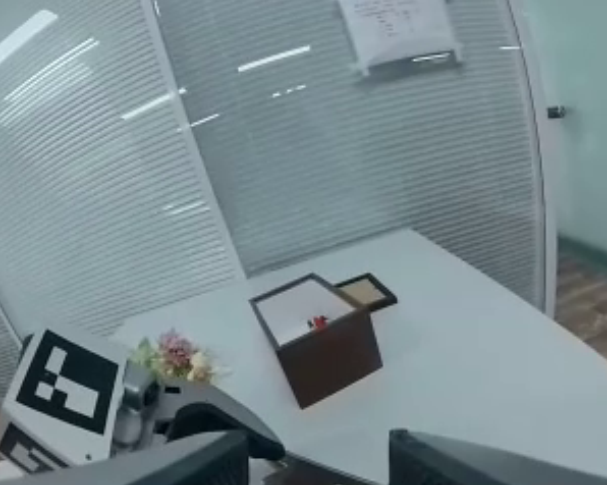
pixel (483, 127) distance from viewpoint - 89.5 cm
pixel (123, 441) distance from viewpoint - 15.5 cm
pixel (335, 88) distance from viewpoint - 86.7 cm
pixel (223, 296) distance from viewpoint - 87.9 cm
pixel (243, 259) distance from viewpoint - 97.7 cm
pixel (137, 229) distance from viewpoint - 94.1 cm
